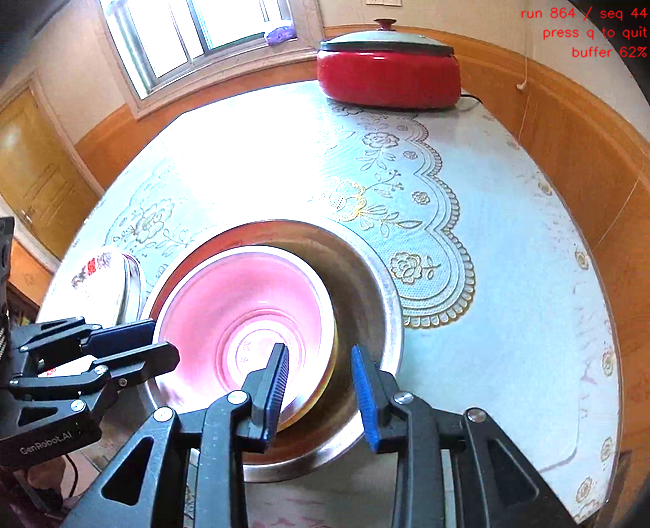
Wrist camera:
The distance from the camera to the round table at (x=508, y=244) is 20.0 cm.
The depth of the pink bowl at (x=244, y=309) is 17.7 cm.
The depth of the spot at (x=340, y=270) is 16.2 cm.
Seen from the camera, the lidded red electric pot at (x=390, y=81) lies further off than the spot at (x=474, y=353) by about 17.4 cm.
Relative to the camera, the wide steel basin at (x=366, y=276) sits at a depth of 14.6 cm.
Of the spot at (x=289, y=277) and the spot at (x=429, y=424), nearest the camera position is the spot at (x=429, y=424).
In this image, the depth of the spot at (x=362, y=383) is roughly 9.0 cm.
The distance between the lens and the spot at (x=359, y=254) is 15.1 cm.
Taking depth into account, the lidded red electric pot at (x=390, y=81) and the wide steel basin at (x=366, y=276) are 42.4 cm apart.
